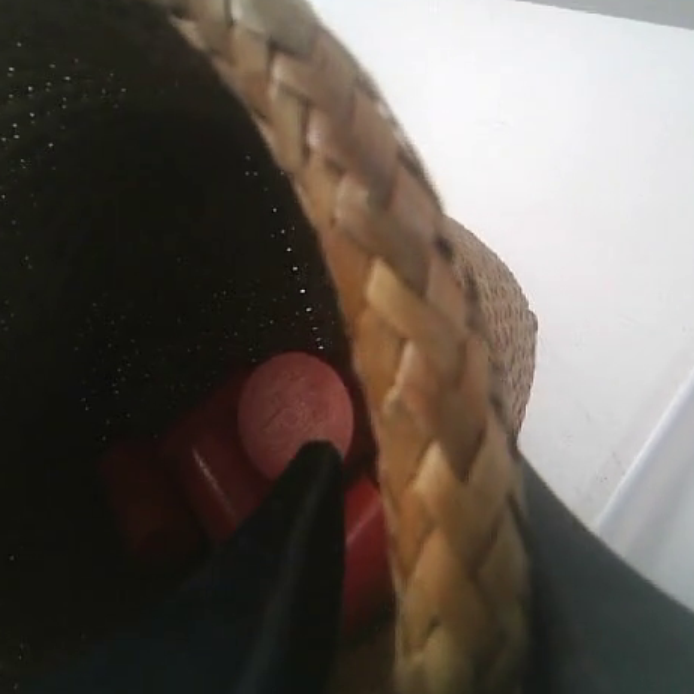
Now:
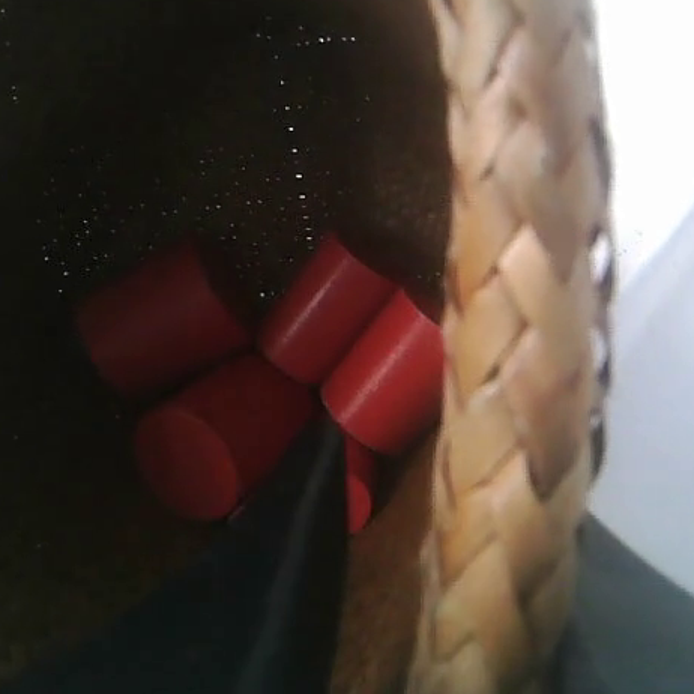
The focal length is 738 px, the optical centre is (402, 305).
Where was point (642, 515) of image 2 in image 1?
out of view
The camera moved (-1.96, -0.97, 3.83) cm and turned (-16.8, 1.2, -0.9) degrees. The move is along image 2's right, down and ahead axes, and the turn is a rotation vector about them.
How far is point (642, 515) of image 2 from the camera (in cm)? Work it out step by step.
In image 1: out of view, so can't triangulate
Depth: about 31.0 cm
